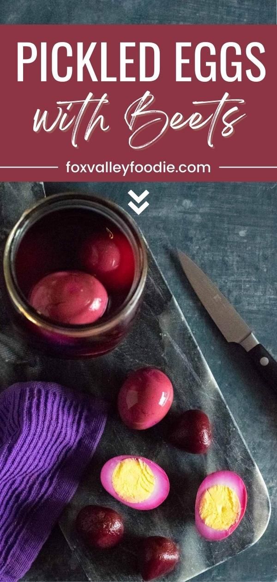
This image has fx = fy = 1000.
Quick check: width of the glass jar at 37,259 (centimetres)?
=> About 9.3 cm.
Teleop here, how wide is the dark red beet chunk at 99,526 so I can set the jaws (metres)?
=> The dark red beet chunk at 99,526: about 0.038 m.
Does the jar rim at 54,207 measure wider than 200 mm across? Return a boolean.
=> False
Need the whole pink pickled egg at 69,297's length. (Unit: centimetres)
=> Somewhere around 5.0 cm.
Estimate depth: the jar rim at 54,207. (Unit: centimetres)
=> It's 65.1 cm away.
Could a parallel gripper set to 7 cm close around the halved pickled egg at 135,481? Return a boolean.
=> True
